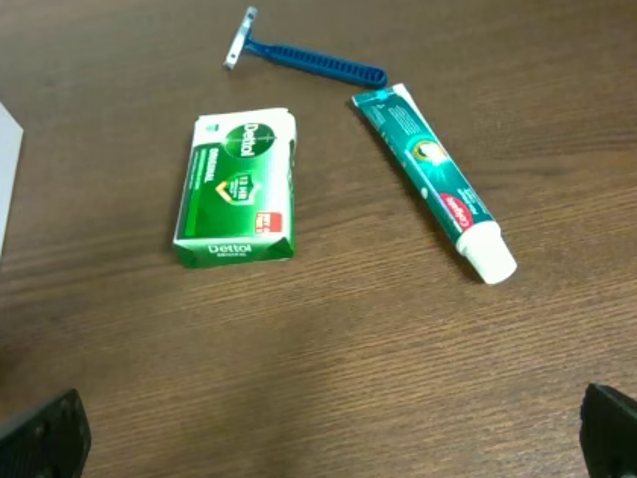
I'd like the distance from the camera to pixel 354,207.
The camera is 26.8 centimeters from pixel 354,207.

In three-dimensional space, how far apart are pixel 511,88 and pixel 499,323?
Around 16.3 centimeters.

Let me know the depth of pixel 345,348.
Depth: 22.4 centimeters.

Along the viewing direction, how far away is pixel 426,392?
21.0 centimeters from the camera.

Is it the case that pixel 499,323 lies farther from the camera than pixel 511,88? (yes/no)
No

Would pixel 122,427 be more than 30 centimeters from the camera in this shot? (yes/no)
No

